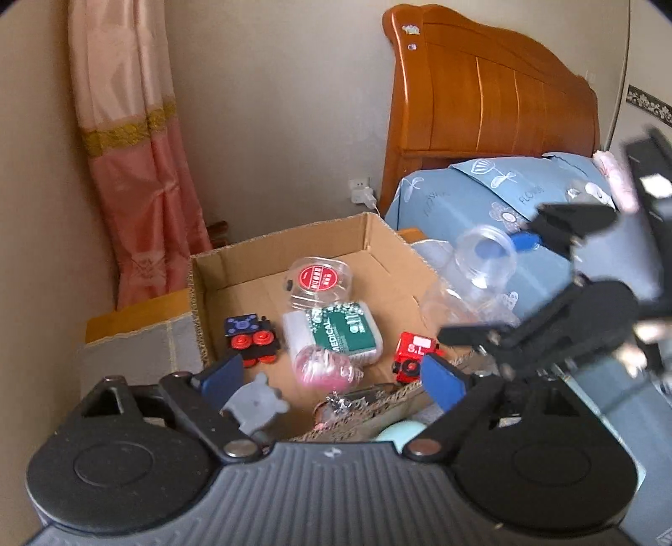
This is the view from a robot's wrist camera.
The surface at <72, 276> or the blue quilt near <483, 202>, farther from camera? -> The blue quilt near <483, 202>
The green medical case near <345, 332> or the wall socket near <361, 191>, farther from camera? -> The wall socket
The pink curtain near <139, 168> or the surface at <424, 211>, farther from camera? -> The surface at <424, 211>
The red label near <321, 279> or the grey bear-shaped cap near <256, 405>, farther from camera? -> The red label
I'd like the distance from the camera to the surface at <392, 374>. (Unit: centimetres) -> 30.7 centimetres
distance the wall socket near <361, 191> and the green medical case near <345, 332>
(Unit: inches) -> 39.8 inches
